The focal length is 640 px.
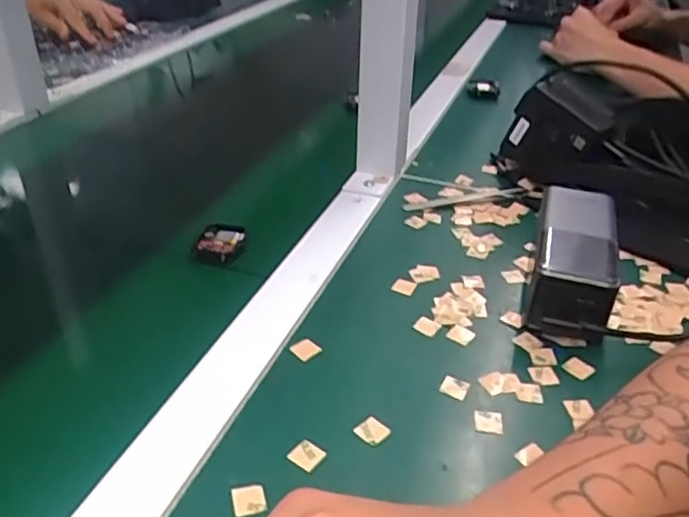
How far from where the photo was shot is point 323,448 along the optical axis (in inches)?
13.56

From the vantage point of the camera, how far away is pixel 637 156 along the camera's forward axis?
22.33 inches

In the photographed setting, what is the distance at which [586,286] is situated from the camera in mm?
404

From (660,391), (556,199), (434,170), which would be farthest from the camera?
(434,170)

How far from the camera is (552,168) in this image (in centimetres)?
60.3

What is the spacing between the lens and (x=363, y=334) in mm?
431

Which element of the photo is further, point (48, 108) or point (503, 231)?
point (48, 108)

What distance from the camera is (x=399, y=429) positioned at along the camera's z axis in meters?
0.359

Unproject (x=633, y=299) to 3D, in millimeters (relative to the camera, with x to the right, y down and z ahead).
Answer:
(212, 30, 469)

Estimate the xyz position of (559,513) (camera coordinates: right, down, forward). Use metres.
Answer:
(0.075, 0.089, 0.222)

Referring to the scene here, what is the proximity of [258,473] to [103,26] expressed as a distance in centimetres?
97.2

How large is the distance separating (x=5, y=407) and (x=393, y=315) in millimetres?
862

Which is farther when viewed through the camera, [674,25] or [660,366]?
[674,25]

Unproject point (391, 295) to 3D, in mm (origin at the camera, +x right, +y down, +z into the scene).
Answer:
(34, 26, 462)

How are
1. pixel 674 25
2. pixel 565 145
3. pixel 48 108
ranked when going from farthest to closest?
pixel 674 25
pixel 48 108
pixel 565 145

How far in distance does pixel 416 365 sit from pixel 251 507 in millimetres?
139

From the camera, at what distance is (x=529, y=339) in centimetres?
42.5

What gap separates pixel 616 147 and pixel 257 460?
0.434 metres

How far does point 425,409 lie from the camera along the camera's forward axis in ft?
1.225

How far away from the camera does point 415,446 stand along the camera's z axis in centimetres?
34.9

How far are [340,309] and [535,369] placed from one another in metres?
0.135

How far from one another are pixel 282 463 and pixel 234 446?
1.07 inches

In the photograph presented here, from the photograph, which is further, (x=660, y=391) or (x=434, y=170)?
(x=434, y=170)
